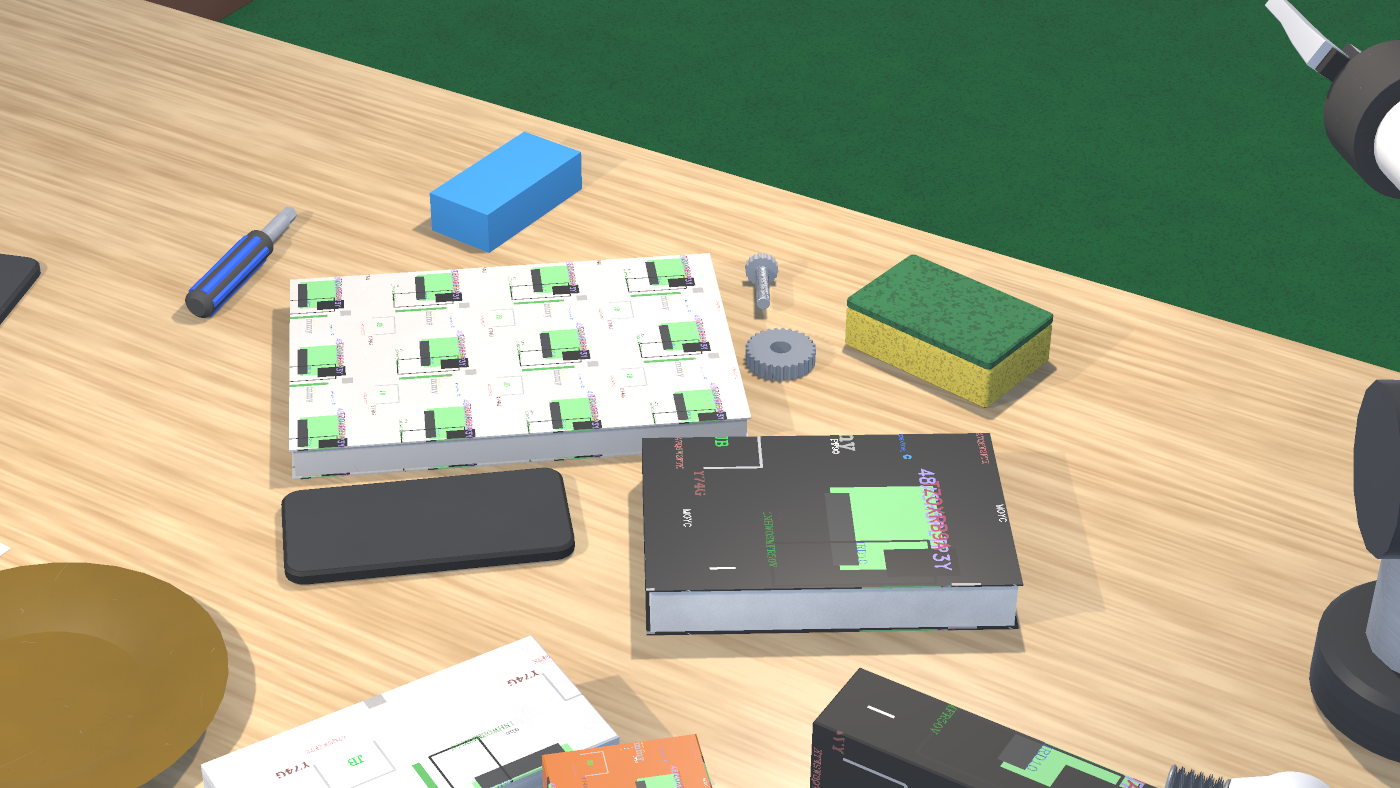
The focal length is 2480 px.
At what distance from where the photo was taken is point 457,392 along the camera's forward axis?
132.3 cm

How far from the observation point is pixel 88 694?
1150mm

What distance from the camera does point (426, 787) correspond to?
1.05 m

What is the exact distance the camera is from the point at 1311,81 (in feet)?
11.40

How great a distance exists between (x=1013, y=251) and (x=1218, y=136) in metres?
0.43

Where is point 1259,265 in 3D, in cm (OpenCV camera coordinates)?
(69.5, -16.0, 307.9)

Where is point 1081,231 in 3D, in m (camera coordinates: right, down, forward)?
(0.484, -0.206, 3.142)

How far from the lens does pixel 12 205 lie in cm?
151.4

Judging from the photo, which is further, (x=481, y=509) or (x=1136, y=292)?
(x=1136, y=292)

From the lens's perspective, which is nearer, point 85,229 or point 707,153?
point 85,229

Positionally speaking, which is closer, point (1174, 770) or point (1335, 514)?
point (1174, 770)

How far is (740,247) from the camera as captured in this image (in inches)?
58.32

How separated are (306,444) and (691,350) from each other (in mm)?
218

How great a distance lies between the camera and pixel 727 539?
120.9cm

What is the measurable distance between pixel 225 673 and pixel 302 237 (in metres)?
0.41

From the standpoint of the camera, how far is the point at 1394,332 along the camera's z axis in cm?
295.9

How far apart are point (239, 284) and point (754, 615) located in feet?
1.36
